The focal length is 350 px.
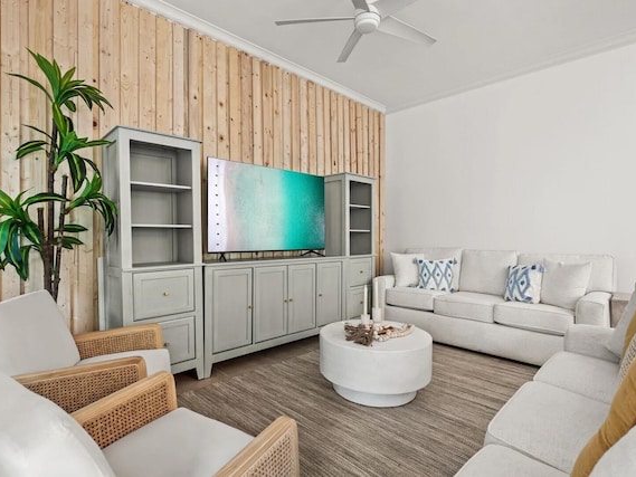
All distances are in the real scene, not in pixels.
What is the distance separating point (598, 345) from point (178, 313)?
8.84 feet

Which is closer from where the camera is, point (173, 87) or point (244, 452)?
point (244, 452)

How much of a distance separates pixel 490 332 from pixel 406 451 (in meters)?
1.94

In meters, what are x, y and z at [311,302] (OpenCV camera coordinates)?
(-0.07, 0.66, 3.65)

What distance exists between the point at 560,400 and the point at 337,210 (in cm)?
301

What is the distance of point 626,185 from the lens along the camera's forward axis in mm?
3469

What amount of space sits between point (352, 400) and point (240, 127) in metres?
2.71

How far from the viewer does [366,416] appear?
84.8 inches

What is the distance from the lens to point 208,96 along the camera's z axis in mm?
3275

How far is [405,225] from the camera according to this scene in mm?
5073

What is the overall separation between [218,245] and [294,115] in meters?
1.86

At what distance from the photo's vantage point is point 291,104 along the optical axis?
402 cm

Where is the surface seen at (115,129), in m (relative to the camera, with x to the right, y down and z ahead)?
(-1.43, -0.77, 2.43)

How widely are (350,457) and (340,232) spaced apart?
2649 mm

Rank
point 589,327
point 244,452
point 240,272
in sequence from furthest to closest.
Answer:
point 240,272
point 589,327
point 244,452

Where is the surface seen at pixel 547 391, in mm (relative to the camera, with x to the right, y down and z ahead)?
(983, 659, 1539)

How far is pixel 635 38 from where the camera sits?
11.1 ft

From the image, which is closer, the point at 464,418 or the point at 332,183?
the point at 464,418

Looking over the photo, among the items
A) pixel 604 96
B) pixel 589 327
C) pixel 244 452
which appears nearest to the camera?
pixel 244 452

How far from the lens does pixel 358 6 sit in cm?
246

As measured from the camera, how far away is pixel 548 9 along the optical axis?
2.99 meters

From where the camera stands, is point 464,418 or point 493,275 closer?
point 464,418

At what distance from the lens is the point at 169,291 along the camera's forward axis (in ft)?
8.49
